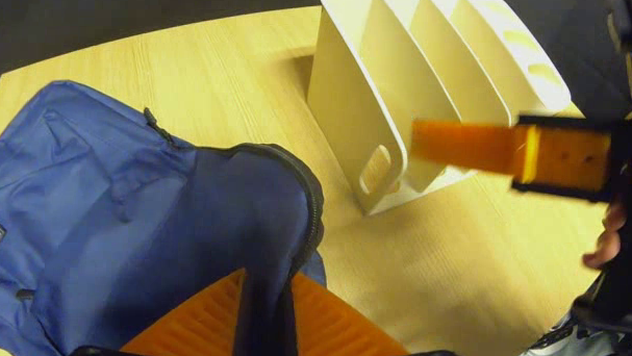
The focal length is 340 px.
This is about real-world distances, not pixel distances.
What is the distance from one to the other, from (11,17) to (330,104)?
0.511 m

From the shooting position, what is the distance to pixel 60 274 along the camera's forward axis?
0.208 m

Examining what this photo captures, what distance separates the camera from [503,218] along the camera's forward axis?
0.434 m

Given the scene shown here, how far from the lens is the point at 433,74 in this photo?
0.331m

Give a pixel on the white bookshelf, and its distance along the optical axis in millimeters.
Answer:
[428,72], 338 millimeters

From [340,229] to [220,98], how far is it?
264 mm

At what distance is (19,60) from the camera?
36.9cm

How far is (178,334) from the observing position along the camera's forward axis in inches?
3.44

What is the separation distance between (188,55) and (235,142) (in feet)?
0.675

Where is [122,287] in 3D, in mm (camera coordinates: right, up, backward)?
(-145, -103, -216)

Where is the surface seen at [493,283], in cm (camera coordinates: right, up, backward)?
(24.1, -16.4, -38.3)

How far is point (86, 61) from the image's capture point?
0.426 meters

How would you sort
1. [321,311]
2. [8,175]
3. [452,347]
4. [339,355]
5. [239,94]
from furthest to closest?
[239,94] > [452,347] > [8,175] > [321,311] > [339,355]

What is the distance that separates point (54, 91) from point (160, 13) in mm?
283

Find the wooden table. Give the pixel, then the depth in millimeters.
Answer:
(220,72), 470 millimeters

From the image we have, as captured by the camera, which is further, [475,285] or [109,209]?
[475,285]

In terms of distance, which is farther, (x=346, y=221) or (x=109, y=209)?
(x=346, y=221)

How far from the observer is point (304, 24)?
1.843 ft

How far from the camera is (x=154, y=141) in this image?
29.1 centimetres

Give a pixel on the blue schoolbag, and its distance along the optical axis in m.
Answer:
[84,228], 0.235 m
